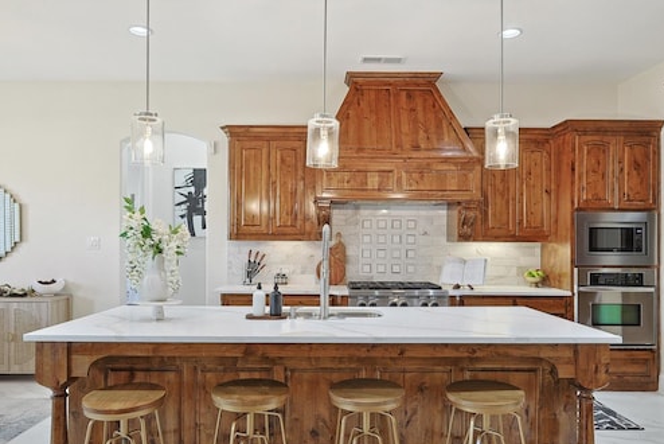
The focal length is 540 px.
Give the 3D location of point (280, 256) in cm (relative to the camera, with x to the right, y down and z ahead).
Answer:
(-52, 34, 534)

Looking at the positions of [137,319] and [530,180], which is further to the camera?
[530,180]

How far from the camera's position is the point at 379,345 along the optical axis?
95.9 inches

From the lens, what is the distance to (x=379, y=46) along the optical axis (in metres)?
4.38

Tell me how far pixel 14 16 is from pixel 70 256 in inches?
91.1

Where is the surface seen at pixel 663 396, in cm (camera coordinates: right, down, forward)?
(286, 151, 465)

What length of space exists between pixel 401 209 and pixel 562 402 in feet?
9.70

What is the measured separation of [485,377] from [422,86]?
304 cm

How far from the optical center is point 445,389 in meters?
2.58

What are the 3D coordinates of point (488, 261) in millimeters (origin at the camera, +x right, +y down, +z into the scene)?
(1573, 402, 5435)

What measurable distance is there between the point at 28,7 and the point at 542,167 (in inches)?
176

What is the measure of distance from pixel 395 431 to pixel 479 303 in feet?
8.78

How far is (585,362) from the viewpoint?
2.46m

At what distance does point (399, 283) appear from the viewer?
16.9 feet

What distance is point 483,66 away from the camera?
493 centimetres

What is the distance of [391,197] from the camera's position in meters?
4.89

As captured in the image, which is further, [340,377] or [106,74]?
[106,74]

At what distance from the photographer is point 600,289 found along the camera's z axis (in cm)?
478

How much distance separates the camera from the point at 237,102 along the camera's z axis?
538 cm

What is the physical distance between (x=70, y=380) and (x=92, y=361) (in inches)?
5.3
